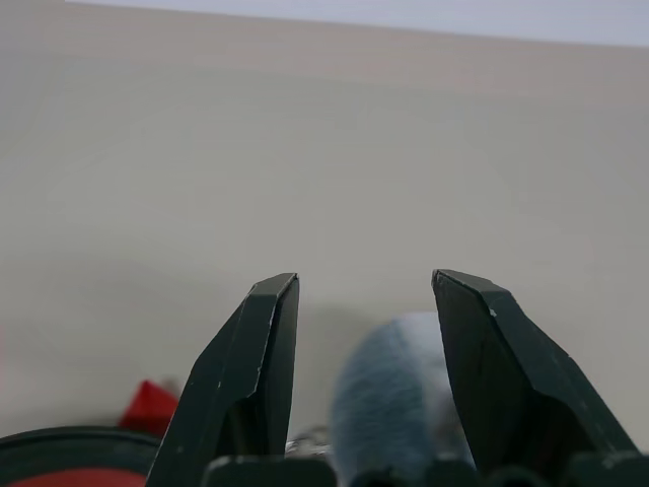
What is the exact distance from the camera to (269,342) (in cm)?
6.9

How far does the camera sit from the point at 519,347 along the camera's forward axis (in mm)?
66

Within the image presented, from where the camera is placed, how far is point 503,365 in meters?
0.066

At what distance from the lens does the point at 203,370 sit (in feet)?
0.211

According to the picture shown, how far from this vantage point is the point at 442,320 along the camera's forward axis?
0.094 meters

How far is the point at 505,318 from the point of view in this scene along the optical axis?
72 millimetres

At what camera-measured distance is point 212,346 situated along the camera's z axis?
0.068 metres

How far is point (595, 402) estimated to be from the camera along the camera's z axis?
0.061m

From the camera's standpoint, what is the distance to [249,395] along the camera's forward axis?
6.0 centimetres
